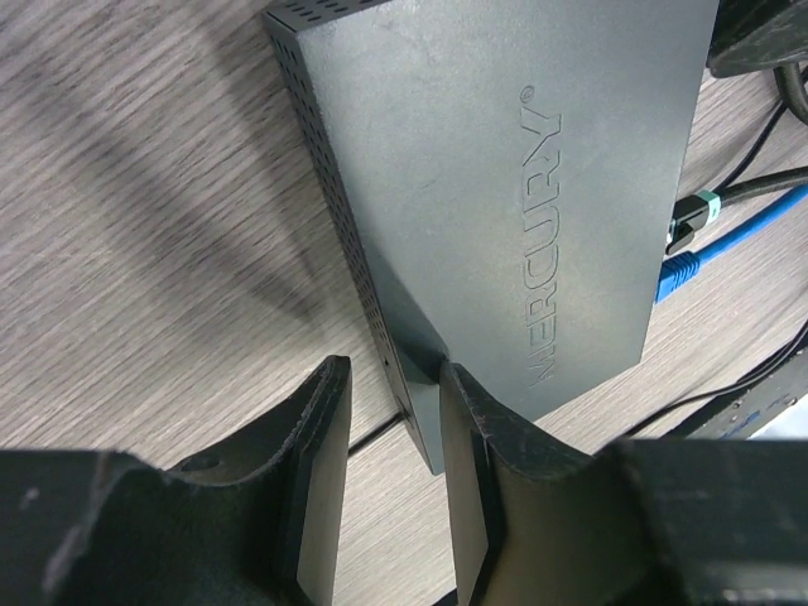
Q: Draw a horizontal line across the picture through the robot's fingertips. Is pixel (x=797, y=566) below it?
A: yes
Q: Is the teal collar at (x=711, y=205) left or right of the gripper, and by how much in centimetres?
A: right 12.1
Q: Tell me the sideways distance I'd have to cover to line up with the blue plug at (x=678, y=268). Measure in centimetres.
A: right 11.3
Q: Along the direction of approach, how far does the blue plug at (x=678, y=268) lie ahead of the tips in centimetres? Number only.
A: 5.5
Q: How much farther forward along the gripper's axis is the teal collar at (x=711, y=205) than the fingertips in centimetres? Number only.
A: 6.7
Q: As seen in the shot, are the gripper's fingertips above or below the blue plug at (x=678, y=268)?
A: below
